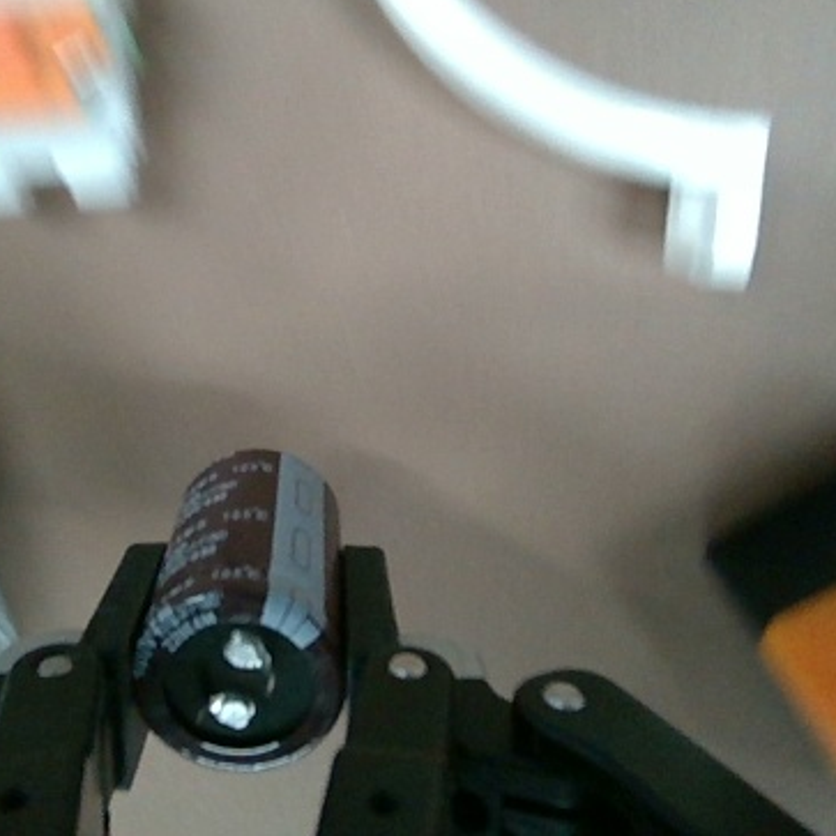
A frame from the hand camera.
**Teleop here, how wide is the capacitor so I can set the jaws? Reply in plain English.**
The width of the capacitor is 1.1 in.

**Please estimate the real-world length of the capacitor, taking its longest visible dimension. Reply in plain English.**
The object referred to as the capacitor is roughly 1.9 in long.

